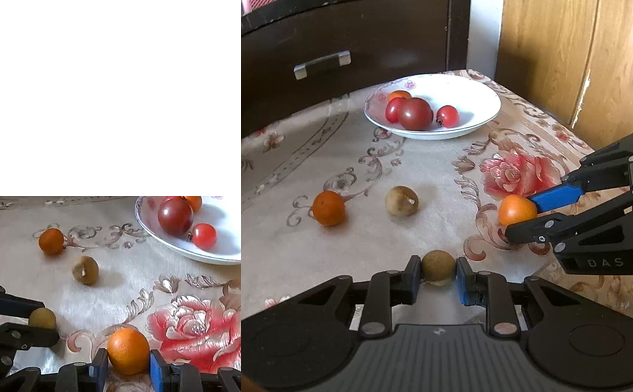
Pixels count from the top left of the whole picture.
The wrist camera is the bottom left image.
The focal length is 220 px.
(1) What's the depth of the orange at (128, 350) in this frame?
1. 13.4 cm 2. 21.2 cm
Solution: 1. 13.4 cm
(2) Find the depth of pixel (121, 294).
1. 10.9 cm 2. 21.4 cm 3. 5.6 cm
Solution: 2. 21.4 cm
(3) Say the depth of pixel (100, 196).
1. 61.2 cm 2. 111.2 cm 3. 202.0 cm 4. 33.7 cm
Solution: 4. 33.7 cm
(4) How much extra distance from the camera does pixel (67, 284) have compared with pixel (67, 348)?
1. 6.4 cm 2. 4.6 cm
Solution: 2. 4.6 cm
(5) What is the distance between the camera and pixel (139, 306)?
1. 9.8 cm 2. 20.3 cm
Solution: 2. 20.3 cm
(6) How far away does pixel (231, 318) sit from the point where this was shot?
1. 18.7 cm 2. 11.0 cm
Solution: 1. 18.7 cm
